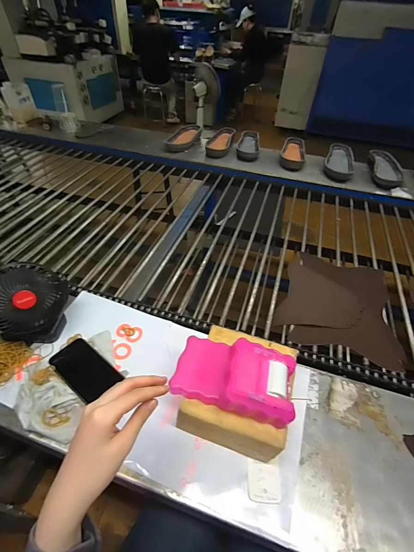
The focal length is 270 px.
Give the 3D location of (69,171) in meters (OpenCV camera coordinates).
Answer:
(-0.644, -0.491, 1.276)

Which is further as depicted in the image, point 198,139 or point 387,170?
point 198,139

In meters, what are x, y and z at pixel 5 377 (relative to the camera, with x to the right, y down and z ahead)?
(-0.406, 0.205, 0.549)

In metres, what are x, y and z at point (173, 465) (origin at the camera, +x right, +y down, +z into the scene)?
(-0.057, 0.321, 0.461)

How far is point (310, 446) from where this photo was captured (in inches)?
18.95

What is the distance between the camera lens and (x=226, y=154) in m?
1.318

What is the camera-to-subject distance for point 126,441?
29.0 centimetres

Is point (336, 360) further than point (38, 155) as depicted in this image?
No

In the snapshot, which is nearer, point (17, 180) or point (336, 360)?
point (336, 360)

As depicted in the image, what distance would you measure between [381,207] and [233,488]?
3.594ft

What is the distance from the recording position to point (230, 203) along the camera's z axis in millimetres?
1067

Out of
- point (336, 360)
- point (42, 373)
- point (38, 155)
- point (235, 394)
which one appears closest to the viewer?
point (235, 394)

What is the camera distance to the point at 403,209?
1.077m

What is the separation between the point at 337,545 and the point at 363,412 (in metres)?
0.218

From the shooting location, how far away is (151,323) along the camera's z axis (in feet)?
2.120

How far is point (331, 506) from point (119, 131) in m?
1.634

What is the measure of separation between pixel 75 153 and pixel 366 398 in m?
1.497

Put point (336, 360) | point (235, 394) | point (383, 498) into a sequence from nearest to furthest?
point (235, 394) < point (383, 498) < point (336, 360)

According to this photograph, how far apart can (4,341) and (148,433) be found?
37.0cm

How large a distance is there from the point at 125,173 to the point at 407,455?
4.380ft

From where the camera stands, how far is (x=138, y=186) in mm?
1232

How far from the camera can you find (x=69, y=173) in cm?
127.3

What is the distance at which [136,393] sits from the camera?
30.7 cm
